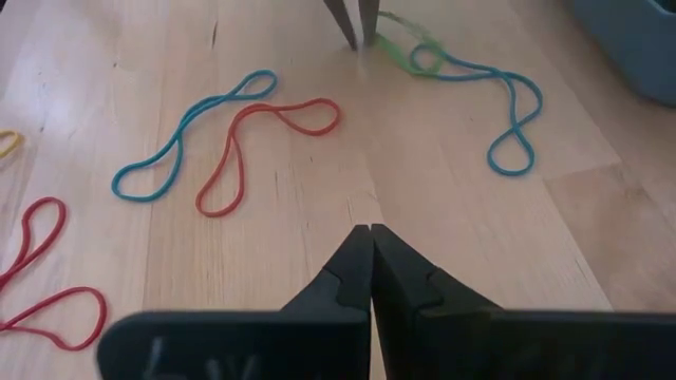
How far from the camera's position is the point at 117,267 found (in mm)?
201

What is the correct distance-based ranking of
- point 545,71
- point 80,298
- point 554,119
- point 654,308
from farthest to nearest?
point 545,71, point 554,119, point 80,298, point 654,308

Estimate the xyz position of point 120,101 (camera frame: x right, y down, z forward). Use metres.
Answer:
(-0.172, -0.071, 0.270)

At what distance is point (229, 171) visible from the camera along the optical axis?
0.737ft

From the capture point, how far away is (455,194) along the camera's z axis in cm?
19.8

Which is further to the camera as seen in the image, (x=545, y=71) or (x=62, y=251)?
(x=545, y=71)

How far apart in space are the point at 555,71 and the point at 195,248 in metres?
0.263

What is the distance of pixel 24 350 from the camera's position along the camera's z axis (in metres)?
0.183

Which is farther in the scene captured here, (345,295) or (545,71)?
(545,71)

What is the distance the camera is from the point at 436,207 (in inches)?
7.70

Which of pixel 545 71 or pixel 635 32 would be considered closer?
pixel 635 32

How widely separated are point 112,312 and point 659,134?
332 mm

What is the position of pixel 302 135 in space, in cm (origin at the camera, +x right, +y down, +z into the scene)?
(-2.3, -3.7, 23.2)

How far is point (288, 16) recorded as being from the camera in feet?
0.981

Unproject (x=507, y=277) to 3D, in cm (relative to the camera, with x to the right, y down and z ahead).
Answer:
(8.7, 4.4, 17.3)

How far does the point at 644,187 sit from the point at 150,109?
32.8 cm

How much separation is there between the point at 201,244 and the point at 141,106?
0.138m

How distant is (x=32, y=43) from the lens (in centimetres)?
32.6

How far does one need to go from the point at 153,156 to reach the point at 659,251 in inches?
11.93

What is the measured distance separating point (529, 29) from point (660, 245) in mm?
174

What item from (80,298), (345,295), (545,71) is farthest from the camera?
(545,71)

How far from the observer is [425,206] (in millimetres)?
197

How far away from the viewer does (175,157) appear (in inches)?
9.27
